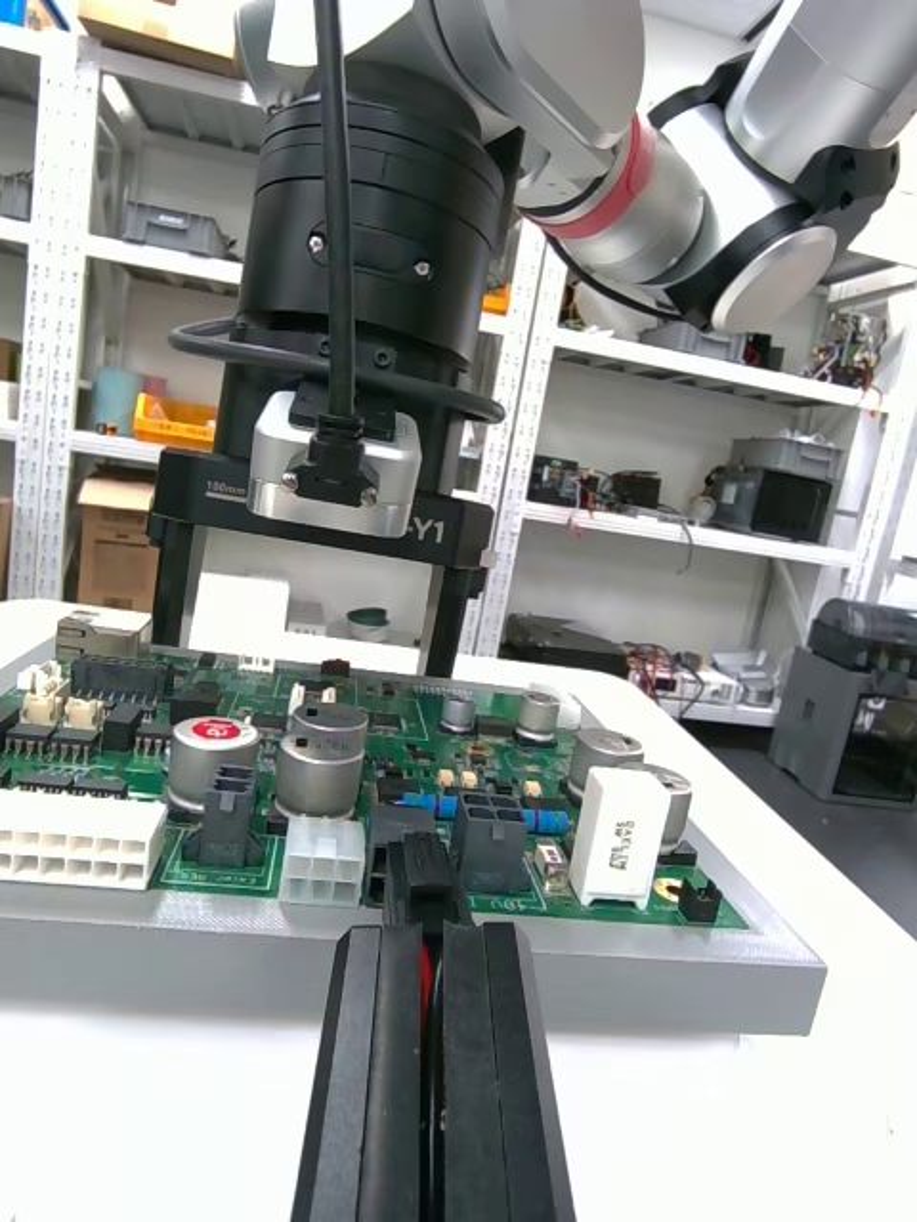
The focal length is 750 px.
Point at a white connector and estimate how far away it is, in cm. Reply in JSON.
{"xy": [33, 837], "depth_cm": 13.1}
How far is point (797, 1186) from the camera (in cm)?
27.1
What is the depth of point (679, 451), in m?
2.998
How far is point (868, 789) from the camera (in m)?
2.623
